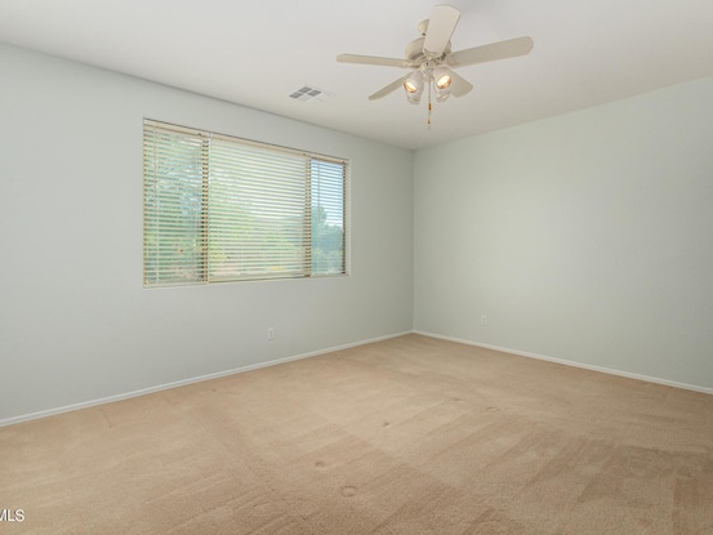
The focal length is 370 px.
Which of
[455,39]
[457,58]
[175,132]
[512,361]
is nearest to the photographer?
[457,58]

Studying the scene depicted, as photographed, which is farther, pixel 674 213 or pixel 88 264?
pixel 674 213

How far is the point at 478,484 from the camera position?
2053 millimetres

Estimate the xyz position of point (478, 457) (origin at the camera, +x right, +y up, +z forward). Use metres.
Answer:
(0.76, -1.17, 2.33)

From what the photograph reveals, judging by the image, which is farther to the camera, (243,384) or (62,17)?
(243,384)

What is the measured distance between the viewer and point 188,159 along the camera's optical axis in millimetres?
3596

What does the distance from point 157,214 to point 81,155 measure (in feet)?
2.39

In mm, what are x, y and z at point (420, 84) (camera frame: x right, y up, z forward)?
(423, 1210, 2457)

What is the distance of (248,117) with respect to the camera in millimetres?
3970

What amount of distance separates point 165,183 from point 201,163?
419 mm

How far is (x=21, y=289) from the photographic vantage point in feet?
8.96

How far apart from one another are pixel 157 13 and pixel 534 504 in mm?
3608

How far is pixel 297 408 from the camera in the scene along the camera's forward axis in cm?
305

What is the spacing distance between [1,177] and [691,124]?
5777mm

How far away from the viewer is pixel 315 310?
4.65 m

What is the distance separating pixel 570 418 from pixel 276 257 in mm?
3214

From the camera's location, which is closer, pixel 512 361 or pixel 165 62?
pixel 165 62

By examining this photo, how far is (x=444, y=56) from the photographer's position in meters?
2.29

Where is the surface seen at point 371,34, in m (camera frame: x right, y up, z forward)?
(0.11, 1.66, 2.63)

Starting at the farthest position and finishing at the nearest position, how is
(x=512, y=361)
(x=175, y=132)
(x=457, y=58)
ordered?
(x=512, y=361), (x=175, y=132), (x=457, y=58)

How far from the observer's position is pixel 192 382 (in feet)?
11.8

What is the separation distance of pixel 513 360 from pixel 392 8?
383 centimetres

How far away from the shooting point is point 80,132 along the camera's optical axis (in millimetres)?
2959
